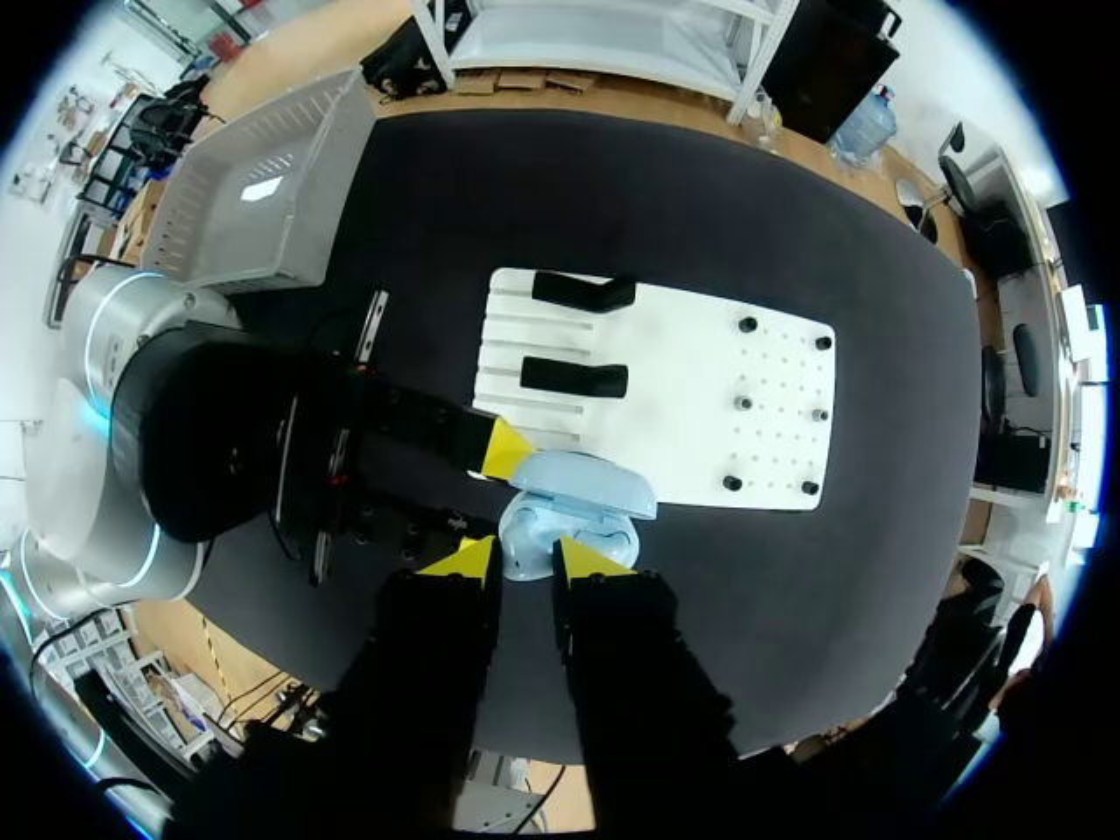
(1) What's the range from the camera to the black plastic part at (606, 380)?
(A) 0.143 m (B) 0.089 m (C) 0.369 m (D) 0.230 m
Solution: (D)
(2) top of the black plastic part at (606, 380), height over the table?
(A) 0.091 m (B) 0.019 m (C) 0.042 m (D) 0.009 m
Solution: (C)
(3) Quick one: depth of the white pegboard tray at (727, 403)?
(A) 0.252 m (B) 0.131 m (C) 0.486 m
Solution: (A)
